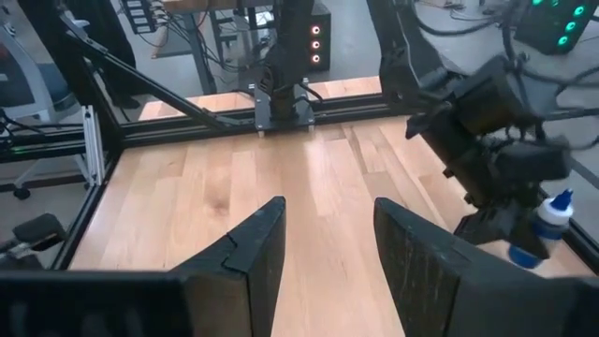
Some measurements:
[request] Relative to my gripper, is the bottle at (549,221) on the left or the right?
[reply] right
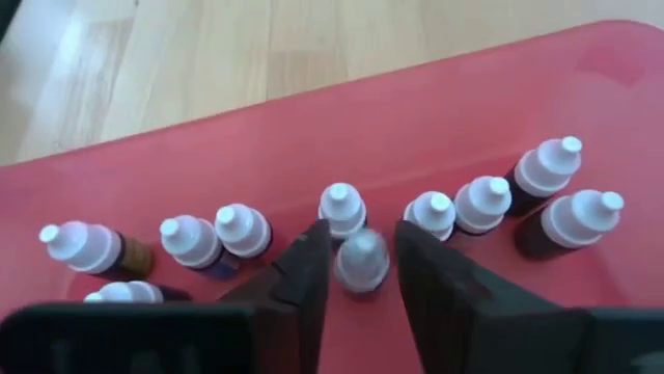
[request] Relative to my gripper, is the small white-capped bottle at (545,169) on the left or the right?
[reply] right
